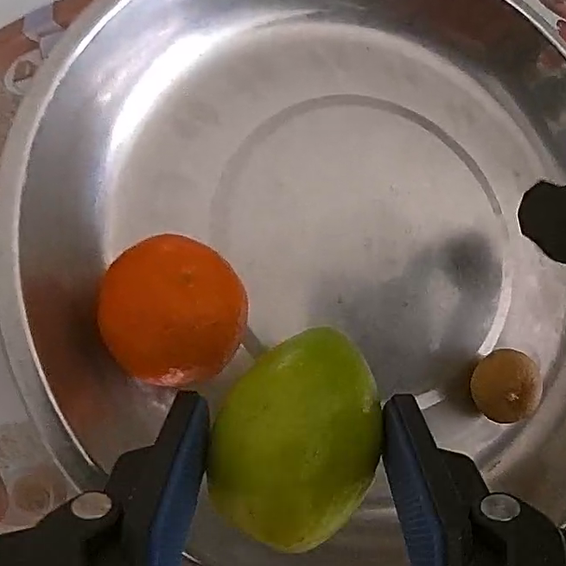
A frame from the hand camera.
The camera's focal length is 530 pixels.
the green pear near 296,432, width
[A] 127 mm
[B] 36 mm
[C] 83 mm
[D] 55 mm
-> [B] 36 mm
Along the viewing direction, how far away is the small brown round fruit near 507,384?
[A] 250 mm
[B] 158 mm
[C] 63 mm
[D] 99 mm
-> [B] 158 mm
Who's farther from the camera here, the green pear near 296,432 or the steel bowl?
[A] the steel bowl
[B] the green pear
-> [A] the steel bowl
